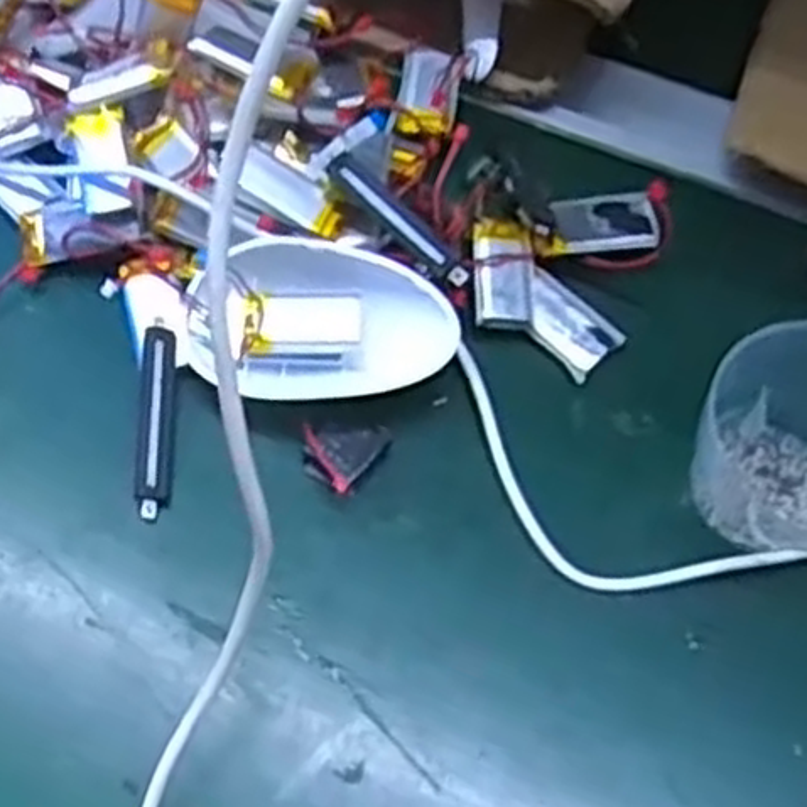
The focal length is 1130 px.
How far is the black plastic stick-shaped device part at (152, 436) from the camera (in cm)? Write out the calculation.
Edge pixels: (160, 326), (150, 522)
Real size ~ 6.2 cm
Size in the image = sqrt((160 - 150)**2 + (522 - 326)**2) = 196 px
Distance from the camera = focal length * real size / size in the image = 1130 * 6.2 / 196 = 35.7 cm
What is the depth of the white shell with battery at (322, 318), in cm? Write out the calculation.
Edge pixels: (187, 322), (460, 322)
Real size ~ 8.7 cm
Size in the image = 460 - 187 = 273 px
Distance from the camera = focal length * real size / size in the image = 1130 * 8.7 / 273 = 36.0 cm
